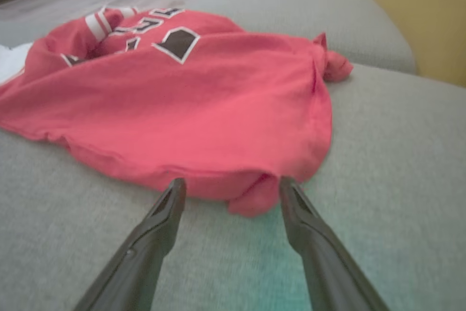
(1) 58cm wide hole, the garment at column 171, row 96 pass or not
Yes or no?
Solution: Yes.
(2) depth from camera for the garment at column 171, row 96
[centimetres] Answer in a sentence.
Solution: The camera sees the garment at column 171, row 96 at a depth of 18.6cm.
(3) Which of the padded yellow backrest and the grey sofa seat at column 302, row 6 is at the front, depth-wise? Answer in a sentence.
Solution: Out of the padded yellow backrest and the grey sofa seat at column 302, row 6, closest to the camera is the padded yellow backrest.
